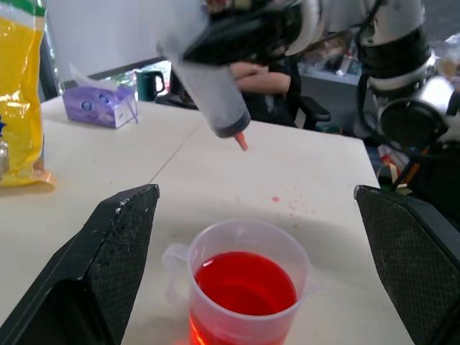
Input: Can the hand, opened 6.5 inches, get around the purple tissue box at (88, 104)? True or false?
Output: true
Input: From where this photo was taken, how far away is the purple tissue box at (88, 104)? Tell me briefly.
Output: It's about 23.2 inches away.
